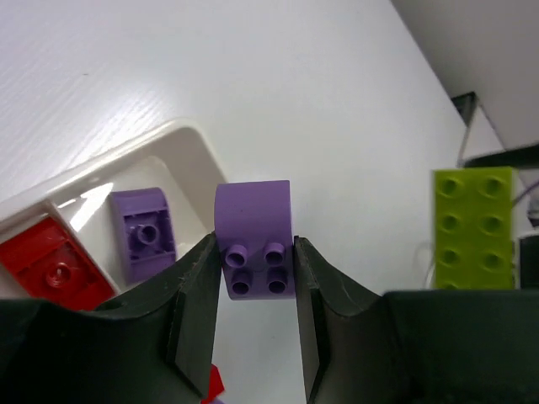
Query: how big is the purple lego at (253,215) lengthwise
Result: 50 millimetres
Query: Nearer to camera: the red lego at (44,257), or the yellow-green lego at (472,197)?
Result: The yellow-green lego
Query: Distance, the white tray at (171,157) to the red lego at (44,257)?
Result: 100 millimetres
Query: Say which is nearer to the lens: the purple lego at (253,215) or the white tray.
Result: The purple lego
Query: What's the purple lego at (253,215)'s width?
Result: 31 millimetres
